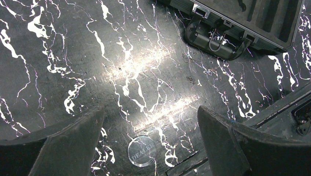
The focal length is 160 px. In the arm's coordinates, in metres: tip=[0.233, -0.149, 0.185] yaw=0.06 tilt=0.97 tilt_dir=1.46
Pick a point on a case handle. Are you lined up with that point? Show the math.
Case handle: at (219, 40)
Spot straight below the gripper: (130, 104)
Error right in the image ≈ 0.202 m
Error up in the image ≈ 0.147 m
Image right, in the arm's axes = (cos(yaw), sin(yaw)) = (cos(0.06), sin(0.06)) = (0.998, 0.060)
Image up, in the arm's axes = (-sin(yaw), cos(yaw)) = (-0.060, 0.998)
Move = error right × image right + error up × image up = 0.202 × (0.998, 0.060) + 0.147 × (-0.060, 0.998) = (0.193, 0.159) m
Goal = tip + move = (0.233, -0.149) + (0.193, 0.159) = (0.426, 0.010) m
Distance to move = √(0.193² + 0.159²) = 0.250 m
Lined up (within 0.02 m)? 0.250 ≥ 0.02, so no
